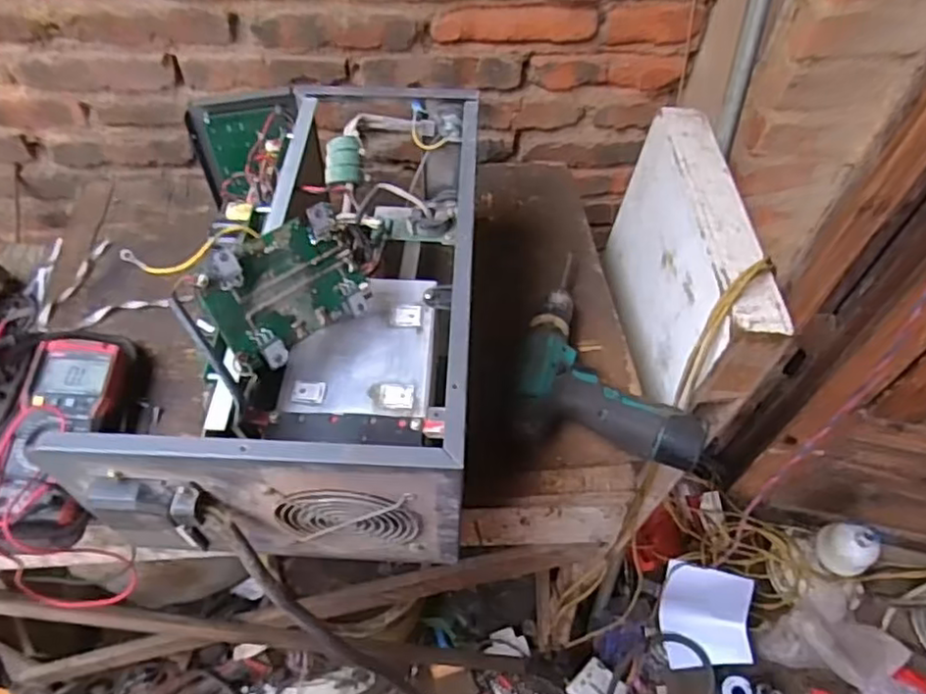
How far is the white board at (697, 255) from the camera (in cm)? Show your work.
Endpoints: (651, 125), (740, 396)
True size ≈ 35.2 cm
Size in the image = √((740 − 651)² + (396 − 125)²) = 285 px
Focal length ≈ 660 px
Depth = focal length × true size ÷ size in the image = 660 × 35.2 ÷ 285 = 81.5 cm
